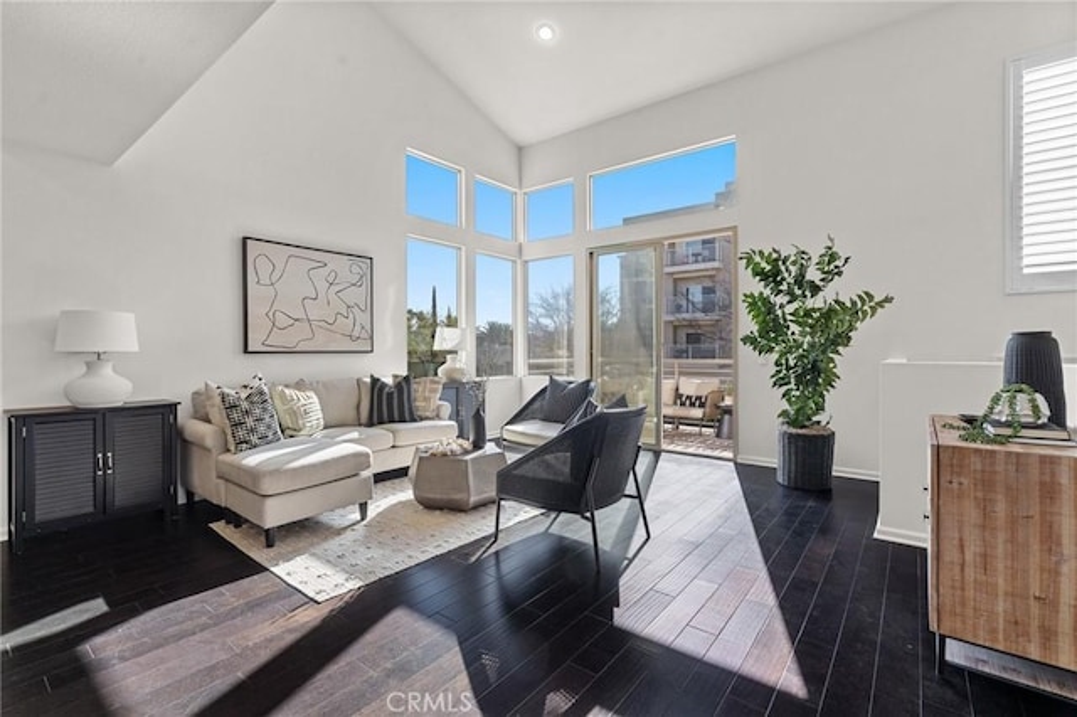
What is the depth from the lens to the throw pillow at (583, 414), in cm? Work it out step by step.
Edges: (557, 432), (601, 407)
Real span across the view ≈ 39.1 cm
Span in the image = √((601 − 557)² + (432 − 407)²) = 51 px
Focal length ≈ 500 px
Depth = focal length × real span / span in the image = 500 × 39.1 / 51 = 383.3 cm
